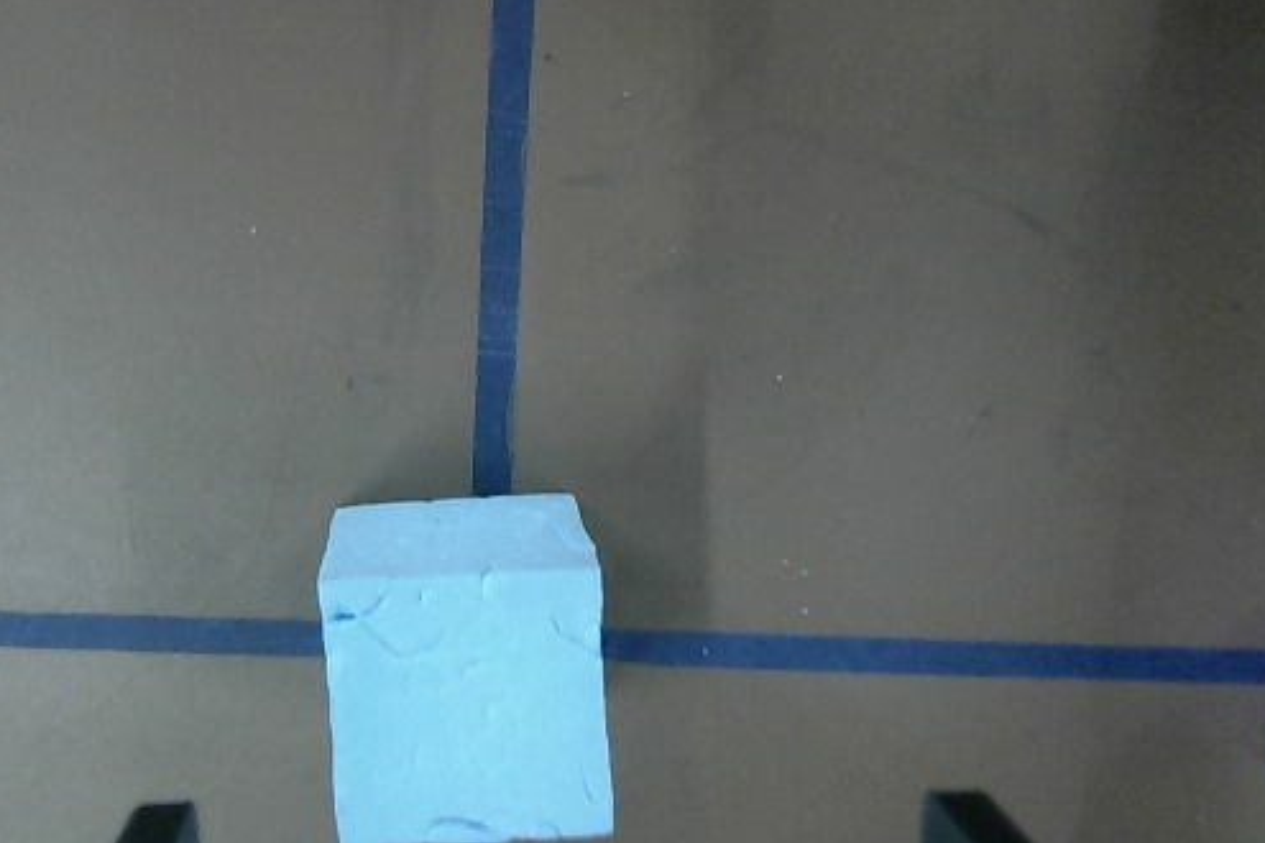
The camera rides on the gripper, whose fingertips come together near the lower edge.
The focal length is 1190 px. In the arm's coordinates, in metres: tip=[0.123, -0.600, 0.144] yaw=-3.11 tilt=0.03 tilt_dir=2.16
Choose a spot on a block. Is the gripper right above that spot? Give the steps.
Block: pixel (463, 601)
Going straight down, the gripper lands at: (517, 618)
Error right in the picture ≈ -0.011 m
Error up in the picture ≈ 0.004 m
Picture right, in the arm's axes = (cos(yaw), sin(yaw)) = (cos(-3.11), sin(-3.11)) = (-1.000, -0.032)
Picture up, in the arm's axes = (-sin(yaw), cos(yaw)) = (0.032, -1.000)
Move = error right × picture right + error up × picture up = -0.011 × (-1.000, -0.032) + 0.004 × (0.032, -1.000) = (0.011, -0.004) m
Goal = tip + move = (0.123, -0.600) + (0.011, -0.004) = (0.134, -0.604) m
Length of the move = √(0.011² + (-0.004)²) = 0.012 m
Lined up (within 0.02 m)? 0.012 < 0.02, so yes
